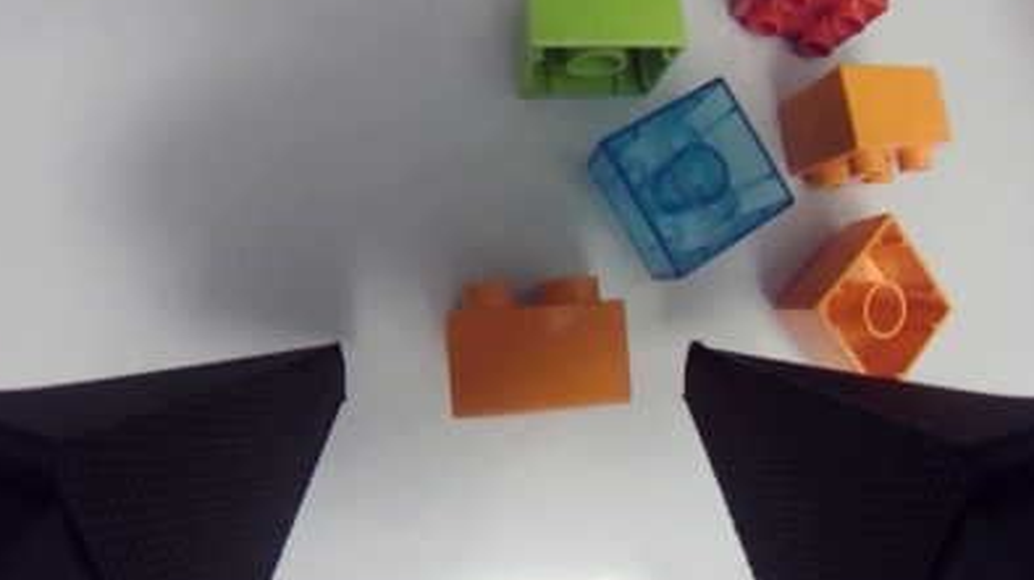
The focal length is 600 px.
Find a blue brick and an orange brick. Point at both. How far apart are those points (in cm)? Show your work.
Blue brick: at (688, 179), depth ≈ 11.8 cm
Orange brick: at (536, 355), depth ≈ 10.1 cm
Difference across the image ≈ 4.4 cm
Depth difference = 11.8 - 10.1 = 1.7 cm
Distance = √(difference across the image² + depth difference²) = √(4.4² + 1.7²) = 4.7 cm
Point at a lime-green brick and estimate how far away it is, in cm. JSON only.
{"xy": [602, 3], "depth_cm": 11.2}
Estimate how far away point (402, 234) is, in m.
0.134
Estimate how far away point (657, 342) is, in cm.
13.4
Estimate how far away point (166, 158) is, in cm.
13.2
